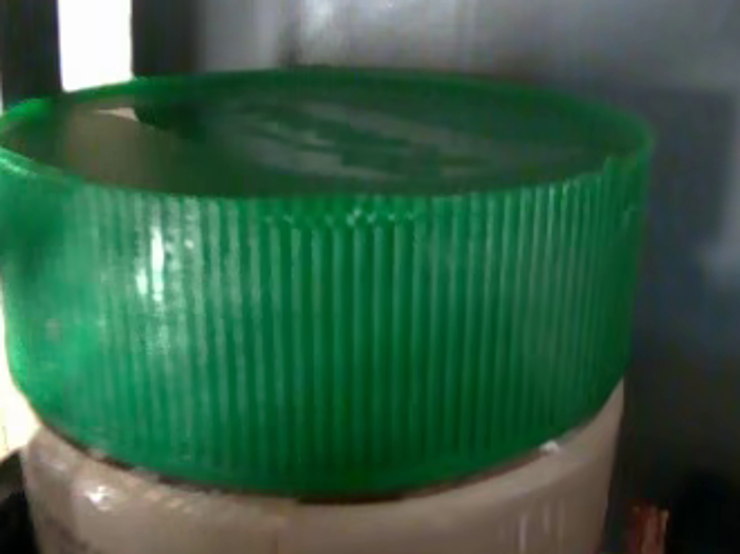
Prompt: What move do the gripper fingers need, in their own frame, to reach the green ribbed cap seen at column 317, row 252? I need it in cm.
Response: 0.2 centimetres to the left, 4.9 centimetres up, 2.2 centimetres back

